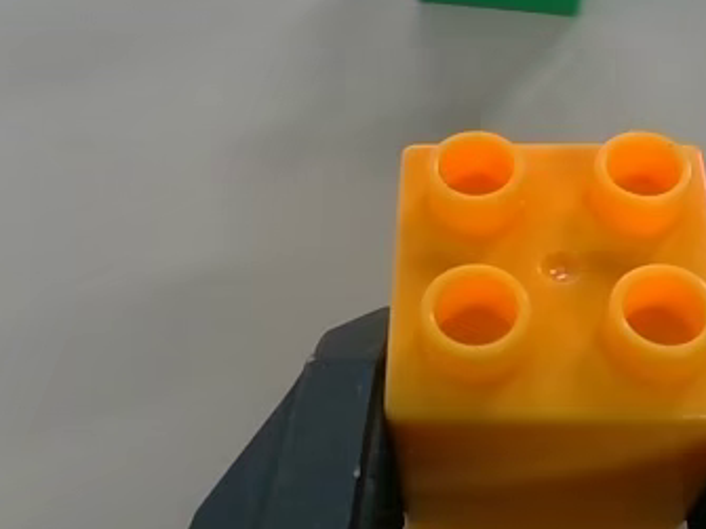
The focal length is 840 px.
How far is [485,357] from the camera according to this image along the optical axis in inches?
2.71

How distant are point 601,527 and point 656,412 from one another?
24 millimetres

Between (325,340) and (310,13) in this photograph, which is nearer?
(325,340)

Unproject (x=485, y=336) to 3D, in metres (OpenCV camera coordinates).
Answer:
(0.013, 0.007, 0.077)

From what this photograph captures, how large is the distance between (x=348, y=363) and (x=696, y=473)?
1.37 inches

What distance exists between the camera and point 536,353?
73 millimetres

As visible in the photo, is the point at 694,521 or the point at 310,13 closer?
the point at 694,521

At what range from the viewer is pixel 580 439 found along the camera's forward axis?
0.071 m

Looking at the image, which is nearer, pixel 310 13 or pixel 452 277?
pixel 452 277

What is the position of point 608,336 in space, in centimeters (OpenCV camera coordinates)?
(2.2, 0.6, 7.0)

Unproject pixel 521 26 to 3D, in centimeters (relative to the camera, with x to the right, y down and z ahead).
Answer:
(3.2, -4.5, 15.6)

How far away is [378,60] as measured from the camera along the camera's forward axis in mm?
155

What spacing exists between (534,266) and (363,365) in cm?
1.9

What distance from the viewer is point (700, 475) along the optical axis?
7.6cm

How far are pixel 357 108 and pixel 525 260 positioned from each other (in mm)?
75

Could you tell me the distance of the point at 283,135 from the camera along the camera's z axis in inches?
5.70

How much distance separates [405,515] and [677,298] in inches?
1.48

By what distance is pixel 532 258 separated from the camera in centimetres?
7.9

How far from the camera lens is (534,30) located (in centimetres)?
15.5

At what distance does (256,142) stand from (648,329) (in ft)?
0.283

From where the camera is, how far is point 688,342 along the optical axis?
2.62 inches
